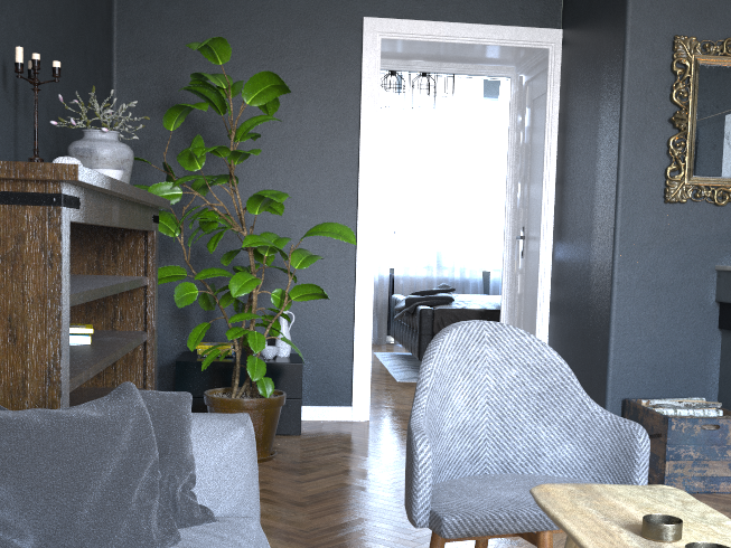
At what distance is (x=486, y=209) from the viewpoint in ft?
35.4

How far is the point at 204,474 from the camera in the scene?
217cm

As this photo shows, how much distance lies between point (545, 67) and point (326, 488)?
3.20 meters

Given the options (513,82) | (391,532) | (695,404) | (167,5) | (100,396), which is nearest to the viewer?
(391,532)

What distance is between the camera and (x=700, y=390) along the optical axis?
4.71 meters

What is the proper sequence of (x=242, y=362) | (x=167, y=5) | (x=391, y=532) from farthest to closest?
(x=167, y=5) → (x=242, y=362) → (x=391, y=532)

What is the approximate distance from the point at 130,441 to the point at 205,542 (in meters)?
0.27

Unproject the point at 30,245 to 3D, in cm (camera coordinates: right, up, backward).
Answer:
(-80, 7, -243)

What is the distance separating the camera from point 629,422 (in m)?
2.50

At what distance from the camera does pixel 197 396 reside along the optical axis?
16.8 ft

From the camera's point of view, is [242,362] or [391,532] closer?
[391,532]

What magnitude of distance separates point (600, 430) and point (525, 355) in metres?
0.28

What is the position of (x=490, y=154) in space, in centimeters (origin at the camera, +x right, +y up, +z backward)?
(136, 128, -1078)

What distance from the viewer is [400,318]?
8.25 m

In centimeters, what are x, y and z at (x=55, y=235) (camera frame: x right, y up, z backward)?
(-74, 9, -243)

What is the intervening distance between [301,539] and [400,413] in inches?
107

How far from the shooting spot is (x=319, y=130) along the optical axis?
5.67 meters

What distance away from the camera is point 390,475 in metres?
4.32

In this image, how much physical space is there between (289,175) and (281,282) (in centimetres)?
61

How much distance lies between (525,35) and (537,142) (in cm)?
82

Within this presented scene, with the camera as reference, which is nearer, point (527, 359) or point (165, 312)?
point (527, 359)

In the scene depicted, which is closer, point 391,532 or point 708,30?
point 391,532

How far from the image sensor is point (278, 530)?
3.44 meters
